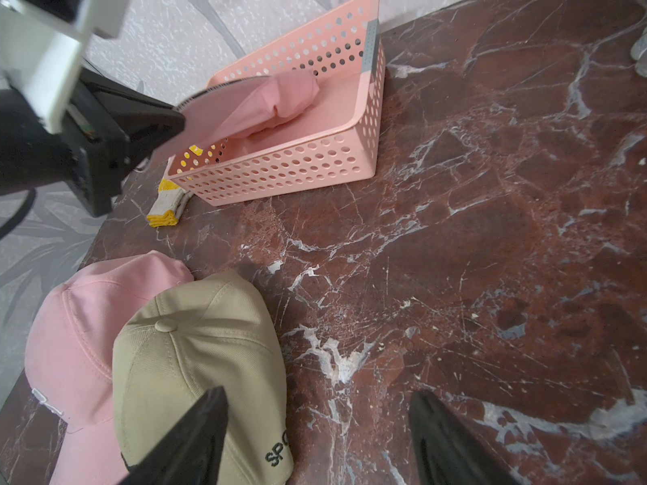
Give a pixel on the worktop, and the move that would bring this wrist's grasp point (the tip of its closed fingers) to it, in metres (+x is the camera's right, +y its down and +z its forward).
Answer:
[524,251], offset (0.159, -0.045, 0.122)

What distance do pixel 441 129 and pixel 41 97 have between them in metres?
0.331

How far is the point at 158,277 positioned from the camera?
0.337m

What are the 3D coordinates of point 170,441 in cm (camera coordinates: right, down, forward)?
(-3.9, 4.8, 6.8)

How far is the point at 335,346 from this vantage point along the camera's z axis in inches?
9.92

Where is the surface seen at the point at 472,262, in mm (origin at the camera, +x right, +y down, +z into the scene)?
(123, 16, 230)

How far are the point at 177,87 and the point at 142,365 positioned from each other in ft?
2.161

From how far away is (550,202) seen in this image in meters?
0.223

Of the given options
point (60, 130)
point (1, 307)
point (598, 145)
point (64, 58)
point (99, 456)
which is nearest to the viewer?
point (64, 58)

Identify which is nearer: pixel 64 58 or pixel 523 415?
pixel 64 58

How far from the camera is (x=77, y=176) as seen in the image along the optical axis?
0.190 metres

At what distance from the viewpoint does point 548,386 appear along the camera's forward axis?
0.179 m

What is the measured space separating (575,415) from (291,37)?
471 mm

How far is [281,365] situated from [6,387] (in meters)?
0.696

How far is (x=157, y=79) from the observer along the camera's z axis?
2.092 ft

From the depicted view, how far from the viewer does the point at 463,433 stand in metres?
0.072

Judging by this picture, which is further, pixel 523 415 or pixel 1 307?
pixel 1 307

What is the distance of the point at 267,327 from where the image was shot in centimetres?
24.6

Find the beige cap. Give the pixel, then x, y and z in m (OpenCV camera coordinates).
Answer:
(197, 357), at (-0.096, 0.082, 0.204)
